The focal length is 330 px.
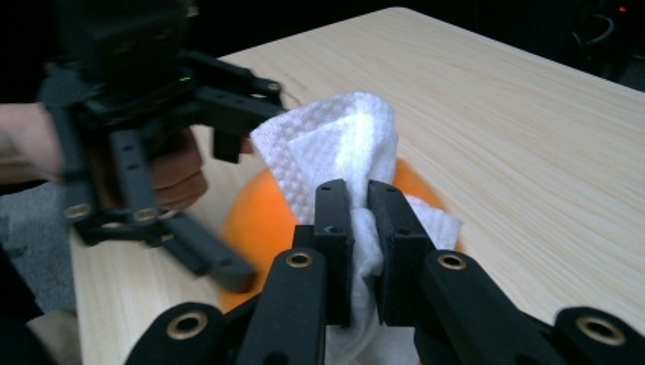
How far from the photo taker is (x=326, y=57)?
493mm

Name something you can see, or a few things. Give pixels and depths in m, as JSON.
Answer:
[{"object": "toy", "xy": [254, 218], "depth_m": 0.125}, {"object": "folded wipe", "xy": [343, 155], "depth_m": 0.120}]

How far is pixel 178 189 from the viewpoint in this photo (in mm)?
198

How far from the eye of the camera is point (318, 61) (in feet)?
1.587

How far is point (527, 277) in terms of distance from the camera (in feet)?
0.754

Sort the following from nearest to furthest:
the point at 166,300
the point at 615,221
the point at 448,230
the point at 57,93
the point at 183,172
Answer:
1. the point at 448,230
2. the point at 57,93
3. the point at 183,172
4. the point at 166,300
5. the point at 615,221

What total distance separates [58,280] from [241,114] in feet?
3.986

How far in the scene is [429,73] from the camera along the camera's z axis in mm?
440

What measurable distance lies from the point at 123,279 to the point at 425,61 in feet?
1.451

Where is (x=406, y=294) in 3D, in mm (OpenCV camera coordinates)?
(20, 26, 76)

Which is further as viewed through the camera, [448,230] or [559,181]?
[559,181]

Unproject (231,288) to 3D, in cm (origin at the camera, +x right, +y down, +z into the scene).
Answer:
(-3.3, 3.9, 12.2)

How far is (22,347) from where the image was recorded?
0.278m

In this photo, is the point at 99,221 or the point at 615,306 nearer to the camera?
the point at 99,221

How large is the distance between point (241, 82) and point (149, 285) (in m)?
0.165

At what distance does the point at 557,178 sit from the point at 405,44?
31.2cm

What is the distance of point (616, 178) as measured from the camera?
291 millimetres

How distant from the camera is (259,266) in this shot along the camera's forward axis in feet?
0.372
